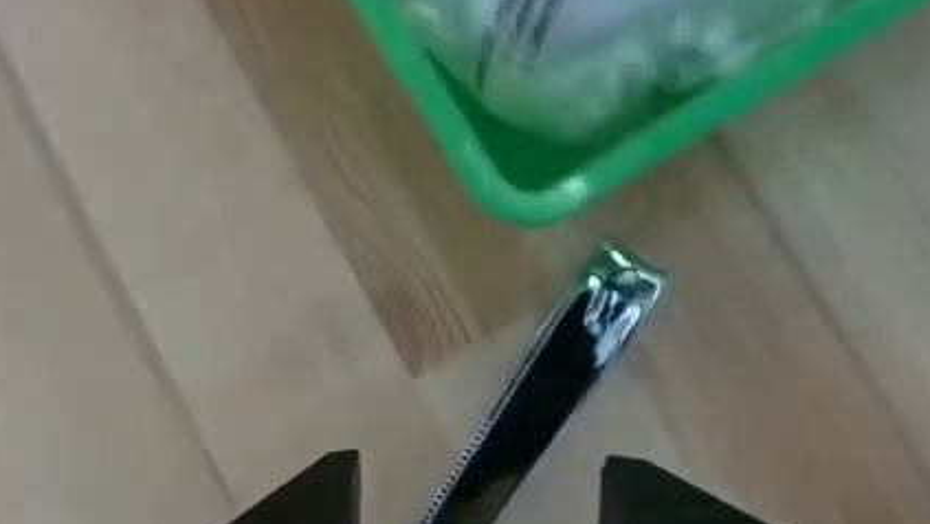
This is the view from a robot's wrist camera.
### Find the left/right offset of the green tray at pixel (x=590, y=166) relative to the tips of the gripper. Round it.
My estimate is 0.01 metres right.

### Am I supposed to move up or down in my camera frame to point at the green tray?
Up, in its own frame.

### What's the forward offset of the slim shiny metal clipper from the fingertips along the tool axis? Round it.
Roughly 0.03 metres ahead of the tips.

